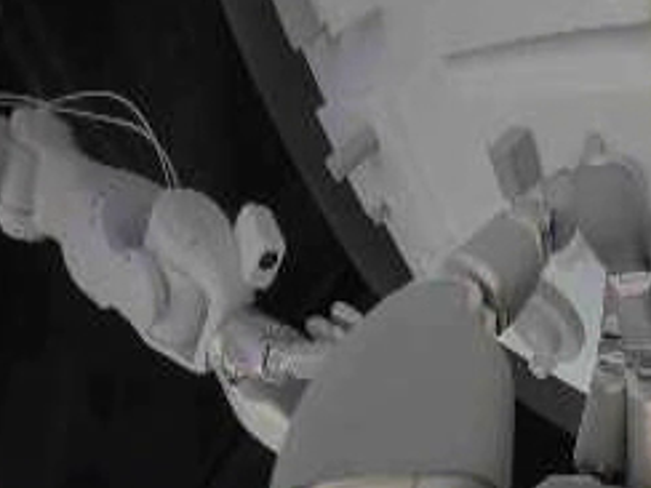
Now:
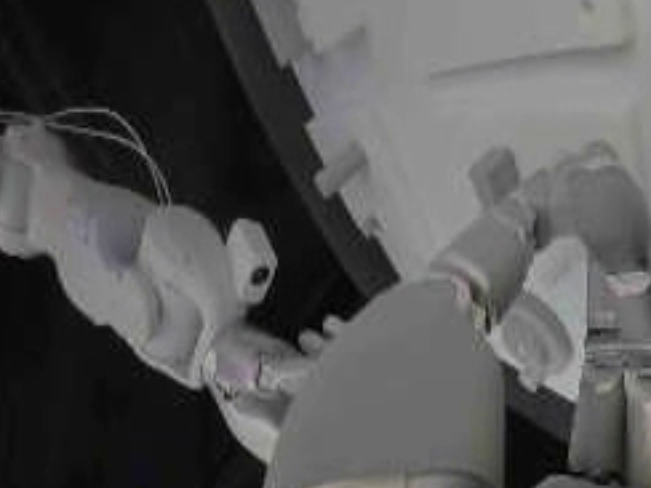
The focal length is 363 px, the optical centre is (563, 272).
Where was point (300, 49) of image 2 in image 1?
[313, 33]
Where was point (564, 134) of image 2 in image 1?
[586, 112]
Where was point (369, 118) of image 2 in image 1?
[384, 101]
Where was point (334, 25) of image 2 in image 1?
[351, 8]
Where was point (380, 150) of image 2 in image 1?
[394, 134]
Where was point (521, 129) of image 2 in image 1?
[542, 108]
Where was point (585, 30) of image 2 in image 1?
[611, 8]
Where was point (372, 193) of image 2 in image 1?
[383, 178]
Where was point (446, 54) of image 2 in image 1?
[467, 34]
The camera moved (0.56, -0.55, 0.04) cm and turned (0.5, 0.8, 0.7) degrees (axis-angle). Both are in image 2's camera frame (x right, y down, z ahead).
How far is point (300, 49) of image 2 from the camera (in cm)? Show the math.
Match in image 1: (313, 33)
Lens distortion: too large to triangulate
Depth by eye ~ 19.7 cm
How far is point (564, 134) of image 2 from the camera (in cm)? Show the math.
Match in image 1: (586, 112)
Lens distortion: too large to triangulate
Depth by eye ~ 12.5 cm
